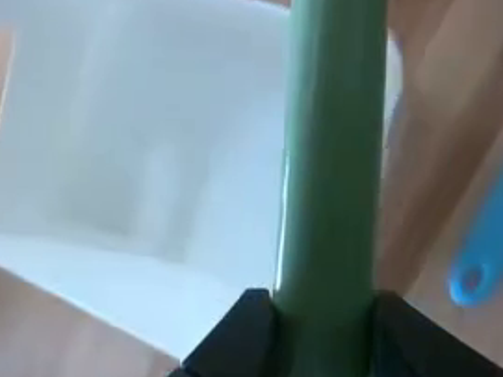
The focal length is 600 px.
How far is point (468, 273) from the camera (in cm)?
25.4
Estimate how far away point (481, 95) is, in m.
0.26
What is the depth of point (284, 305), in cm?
9.8
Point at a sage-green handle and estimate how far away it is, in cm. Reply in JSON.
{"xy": [333, 162], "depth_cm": 9.5}
